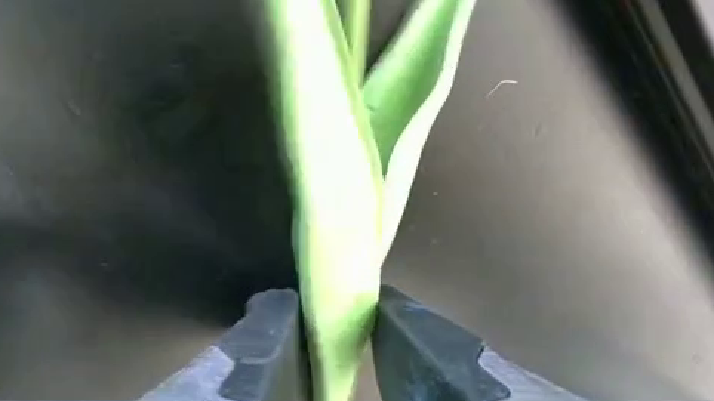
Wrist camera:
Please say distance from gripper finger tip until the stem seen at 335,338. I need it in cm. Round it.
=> 2
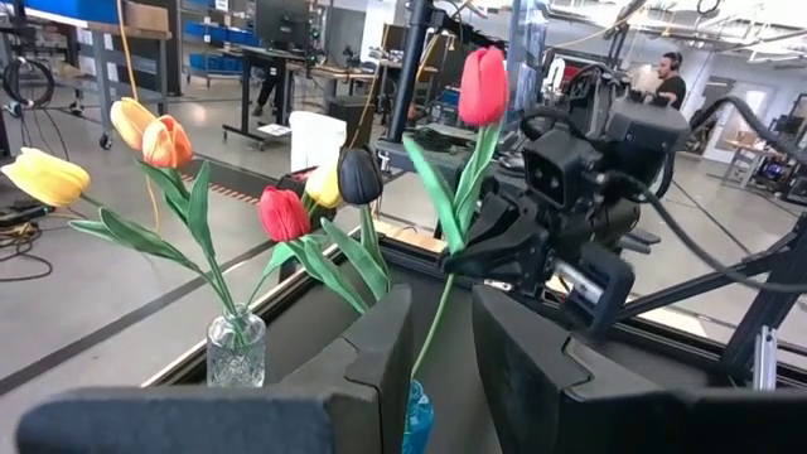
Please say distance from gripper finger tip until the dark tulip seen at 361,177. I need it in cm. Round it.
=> 22
